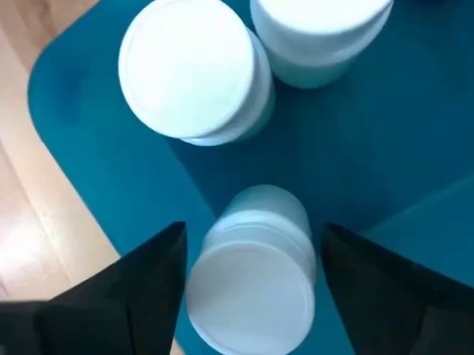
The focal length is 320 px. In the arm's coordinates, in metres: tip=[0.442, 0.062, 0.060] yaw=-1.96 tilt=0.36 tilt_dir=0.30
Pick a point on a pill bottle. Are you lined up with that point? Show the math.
Pill bottle: at (252, 281)
Spot straight below the gripper: (255, 236)
Gap right in the picture ≈ 0.004 m
Gap up in the picture ≈ -0.004 m
Picture right, in the arm's axes = (cos(yaw), sin(yaw)) = (cos(-1.96), sin(-1.96)) = (-0.379, -0.925)
Picture up, in the arm's axes = (-sin(yaw), cos(yaw)) = (0.925, -0.379)
Move = gap right × picture right + gap up × picture up = 0.004 × (-0.379, -0.925) + (-0.004) × (0.925, -0.379) = (-0.005, -0.002) m
New position = tip + move = (0.442, 0.062) + (-0.005, -0.002) = (0.437, 0.060) m
Length of the move = √((-0.005)² + (-0.002)²) = 0.005 m
Lined up (within 0.02 m)? 0.005 < 0.02, so yes
